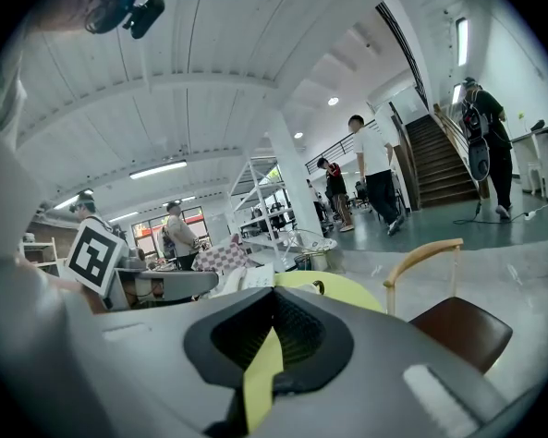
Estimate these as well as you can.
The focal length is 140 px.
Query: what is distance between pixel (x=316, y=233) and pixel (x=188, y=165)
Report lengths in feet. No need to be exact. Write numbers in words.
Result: eleven feet
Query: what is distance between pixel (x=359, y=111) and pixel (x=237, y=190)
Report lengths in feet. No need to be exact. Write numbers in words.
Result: twenty feet
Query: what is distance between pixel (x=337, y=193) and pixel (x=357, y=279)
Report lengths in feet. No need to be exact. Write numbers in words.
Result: six feet
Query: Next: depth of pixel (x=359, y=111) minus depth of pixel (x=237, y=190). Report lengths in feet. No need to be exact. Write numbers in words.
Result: four feet
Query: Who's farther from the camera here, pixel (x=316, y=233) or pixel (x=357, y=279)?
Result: pixel (x=316, y=233)
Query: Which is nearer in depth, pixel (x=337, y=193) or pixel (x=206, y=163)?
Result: pixel (x=337, y=193)
